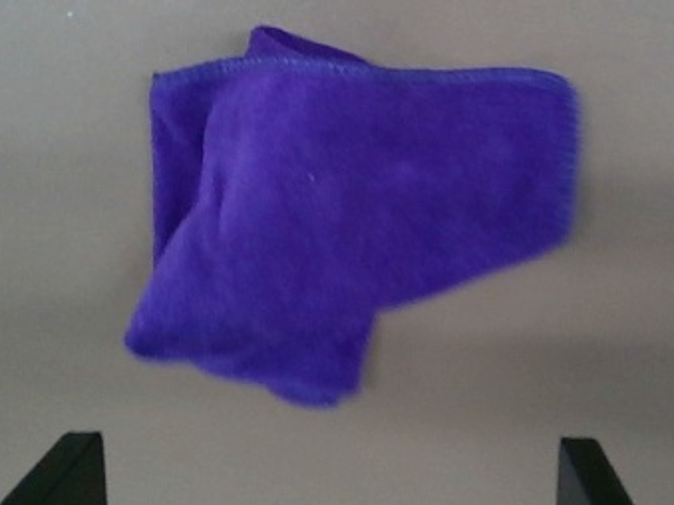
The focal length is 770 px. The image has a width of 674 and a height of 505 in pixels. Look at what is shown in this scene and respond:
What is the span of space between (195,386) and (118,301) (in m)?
0.049

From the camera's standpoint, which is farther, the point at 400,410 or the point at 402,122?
the point at 400,410

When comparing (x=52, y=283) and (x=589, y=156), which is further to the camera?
(x=52, y=283)

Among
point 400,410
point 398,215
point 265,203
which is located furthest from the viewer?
point 400,410

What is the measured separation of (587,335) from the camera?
1.044 ft

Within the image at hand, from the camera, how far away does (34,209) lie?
0.328 m

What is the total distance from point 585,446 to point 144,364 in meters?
0.238

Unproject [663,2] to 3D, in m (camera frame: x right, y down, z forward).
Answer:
(0.126, -0.096, 0.280)

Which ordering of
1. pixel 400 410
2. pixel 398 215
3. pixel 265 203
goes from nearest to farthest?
pixel 265 203, pixel 398 215, pixel 400 410

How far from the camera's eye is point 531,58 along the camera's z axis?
0.291 metres

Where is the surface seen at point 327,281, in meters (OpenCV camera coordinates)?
(-0.003, 0.010, 0.289)

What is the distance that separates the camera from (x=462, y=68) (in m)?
0.295

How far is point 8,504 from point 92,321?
21.6 centimetres

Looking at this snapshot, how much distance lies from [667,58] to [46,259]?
266 millimetres

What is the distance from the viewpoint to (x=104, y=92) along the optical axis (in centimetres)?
31.2

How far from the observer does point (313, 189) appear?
0.906ft

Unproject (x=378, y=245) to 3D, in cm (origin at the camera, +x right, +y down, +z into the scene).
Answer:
(1.6, -0.3, 29.4)

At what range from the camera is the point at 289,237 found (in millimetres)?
278

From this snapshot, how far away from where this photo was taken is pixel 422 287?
1.012 feet

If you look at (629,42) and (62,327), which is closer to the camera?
(629,42)

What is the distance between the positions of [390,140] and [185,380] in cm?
14.0

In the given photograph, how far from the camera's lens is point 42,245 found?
33.2 centimetres

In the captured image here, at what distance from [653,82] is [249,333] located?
7.19 inches
